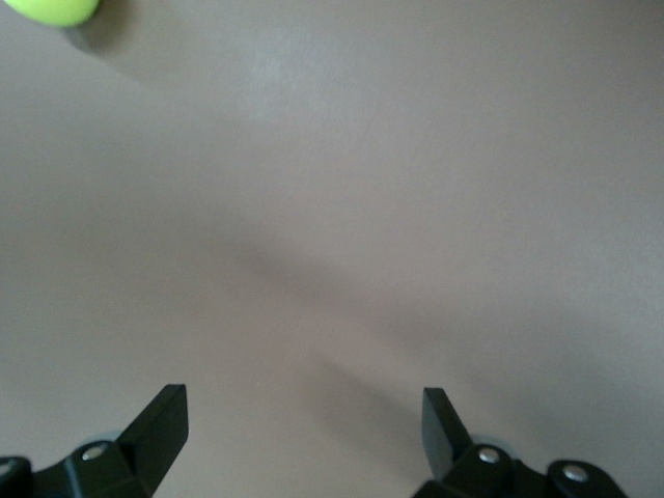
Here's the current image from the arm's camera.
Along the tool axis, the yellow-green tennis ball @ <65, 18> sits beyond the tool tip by 13.3 cm.
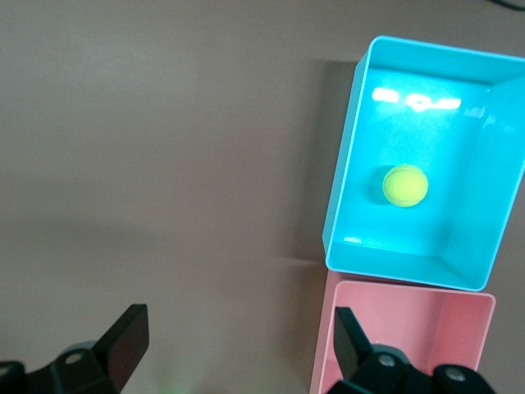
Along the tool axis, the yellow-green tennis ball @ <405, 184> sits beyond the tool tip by 31.5 cm.
